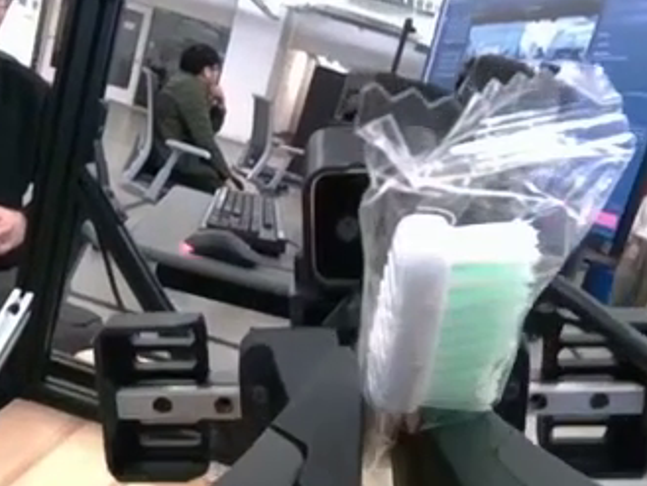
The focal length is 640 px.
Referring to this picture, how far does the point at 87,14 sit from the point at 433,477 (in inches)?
22.06

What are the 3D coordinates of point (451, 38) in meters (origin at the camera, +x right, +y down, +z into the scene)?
(0.265, -0.425, 1.350)

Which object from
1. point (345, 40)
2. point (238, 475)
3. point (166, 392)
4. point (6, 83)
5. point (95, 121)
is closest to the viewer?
point (238, 475)

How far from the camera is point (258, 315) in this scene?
3.298ft

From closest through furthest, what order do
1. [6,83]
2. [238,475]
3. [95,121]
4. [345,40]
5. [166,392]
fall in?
[238,475]
[166,392]
[95,121]
[6,83]
[345,40]

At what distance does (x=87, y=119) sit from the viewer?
0.560 metres

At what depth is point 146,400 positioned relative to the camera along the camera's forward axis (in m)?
0.202

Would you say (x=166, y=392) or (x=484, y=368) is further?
(x=166, y=392)

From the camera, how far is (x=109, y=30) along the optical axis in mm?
546

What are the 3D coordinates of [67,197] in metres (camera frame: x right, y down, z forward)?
(-0.231, -0.040, 0.572)

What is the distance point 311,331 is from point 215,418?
4.4cm

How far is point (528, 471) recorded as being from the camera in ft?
0.210

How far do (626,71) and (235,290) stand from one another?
25.30 inches

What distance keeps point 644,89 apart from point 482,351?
2.963 ft

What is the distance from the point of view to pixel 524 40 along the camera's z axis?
1115 millimetres

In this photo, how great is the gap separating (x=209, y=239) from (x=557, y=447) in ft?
2.863

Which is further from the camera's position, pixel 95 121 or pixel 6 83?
pixel 6 83

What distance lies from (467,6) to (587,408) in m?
1.247

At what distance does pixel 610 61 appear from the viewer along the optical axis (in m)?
0.920

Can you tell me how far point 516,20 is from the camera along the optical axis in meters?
1.152

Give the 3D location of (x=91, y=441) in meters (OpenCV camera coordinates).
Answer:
(-0.214, 0.183, 0.577)

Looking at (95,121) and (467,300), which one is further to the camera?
(95,121)

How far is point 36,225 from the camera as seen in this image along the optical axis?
0.577 metres
